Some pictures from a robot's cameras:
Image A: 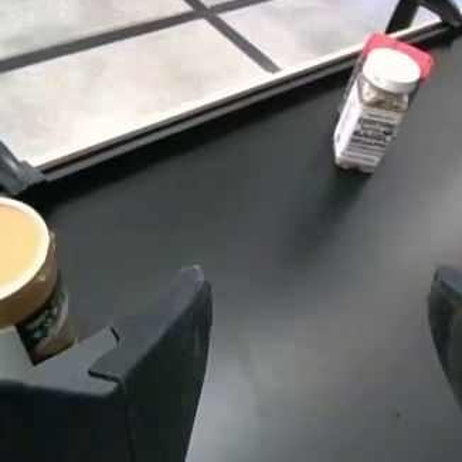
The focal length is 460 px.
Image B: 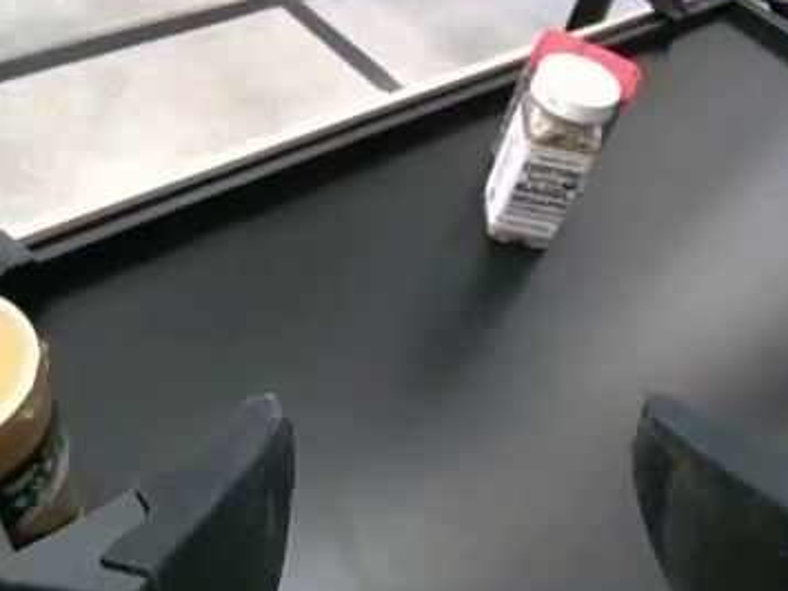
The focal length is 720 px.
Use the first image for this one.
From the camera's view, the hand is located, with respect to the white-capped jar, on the left.
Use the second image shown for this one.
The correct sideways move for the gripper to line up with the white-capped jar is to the right.
